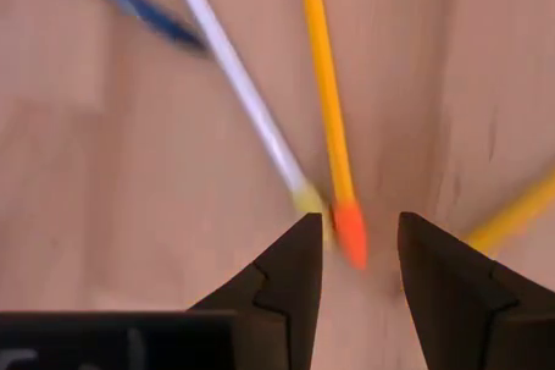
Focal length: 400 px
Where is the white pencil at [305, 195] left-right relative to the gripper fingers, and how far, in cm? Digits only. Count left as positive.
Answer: 1.9
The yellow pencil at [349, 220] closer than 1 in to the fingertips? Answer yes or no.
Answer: no
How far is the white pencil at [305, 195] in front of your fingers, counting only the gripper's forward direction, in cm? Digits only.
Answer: 3.9
